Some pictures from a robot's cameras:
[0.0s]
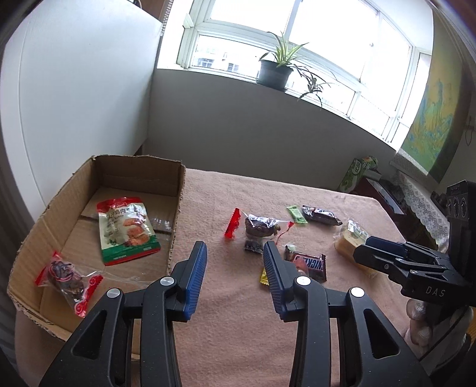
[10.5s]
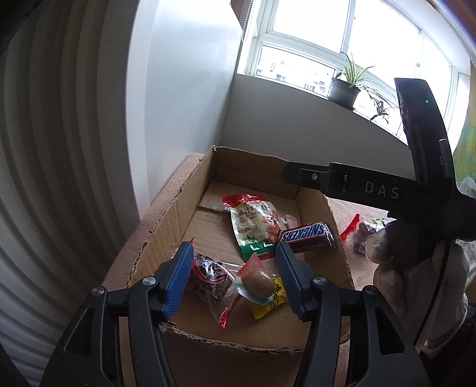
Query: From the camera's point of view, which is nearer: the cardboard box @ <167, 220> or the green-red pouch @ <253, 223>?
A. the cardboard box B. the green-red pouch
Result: A
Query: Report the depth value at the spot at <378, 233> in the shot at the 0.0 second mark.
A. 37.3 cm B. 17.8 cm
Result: A
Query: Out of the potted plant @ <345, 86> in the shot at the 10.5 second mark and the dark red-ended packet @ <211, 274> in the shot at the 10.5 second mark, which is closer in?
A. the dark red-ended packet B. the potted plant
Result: A
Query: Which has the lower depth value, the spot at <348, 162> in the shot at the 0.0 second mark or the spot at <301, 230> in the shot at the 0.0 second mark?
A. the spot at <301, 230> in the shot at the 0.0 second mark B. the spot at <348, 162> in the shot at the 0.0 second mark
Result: A
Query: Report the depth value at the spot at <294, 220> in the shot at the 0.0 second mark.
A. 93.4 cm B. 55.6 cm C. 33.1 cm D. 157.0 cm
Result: C
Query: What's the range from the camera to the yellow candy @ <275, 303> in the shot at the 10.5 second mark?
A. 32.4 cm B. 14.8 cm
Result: B
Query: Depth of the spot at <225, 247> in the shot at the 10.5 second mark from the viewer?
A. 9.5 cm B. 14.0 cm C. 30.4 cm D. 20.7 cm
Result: D
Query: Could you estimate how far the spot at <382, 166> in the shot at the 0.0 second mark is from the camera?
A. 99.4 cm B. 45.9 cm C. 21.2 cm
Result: A
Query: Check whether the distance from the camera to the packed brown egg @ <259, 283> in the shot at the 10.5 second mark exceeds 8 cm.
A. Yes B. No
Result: A
